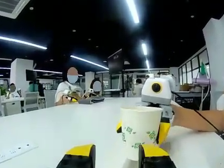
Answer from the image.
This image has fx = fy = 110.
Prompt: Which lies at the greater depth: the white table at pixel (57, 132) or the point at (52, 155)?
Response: The white table at pixel (57, 132)

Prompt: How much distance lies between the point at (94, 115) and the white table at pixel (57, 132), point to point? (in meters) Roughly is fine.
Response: 0.29m

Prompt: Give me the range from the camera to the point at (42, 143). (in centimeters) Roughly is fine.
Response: 28cm

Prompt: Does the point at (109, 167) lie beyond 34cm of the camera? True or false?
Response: False

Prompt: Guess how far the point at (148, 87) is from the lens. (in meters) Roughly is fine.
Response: 0.27m

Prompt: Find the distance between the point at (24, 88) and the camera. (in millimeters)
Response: 4272mm

